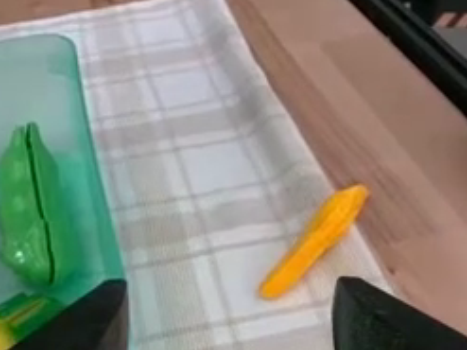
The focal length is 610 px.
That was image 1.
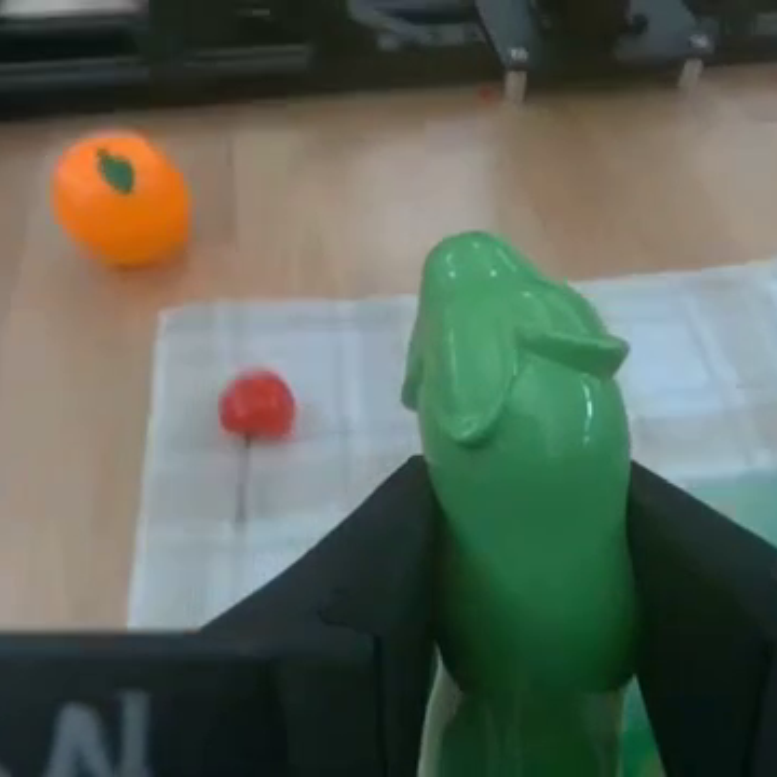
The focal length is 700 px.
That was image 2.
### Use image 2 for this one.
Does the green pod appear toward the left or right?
right

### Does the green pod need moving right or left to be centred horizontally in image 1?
right

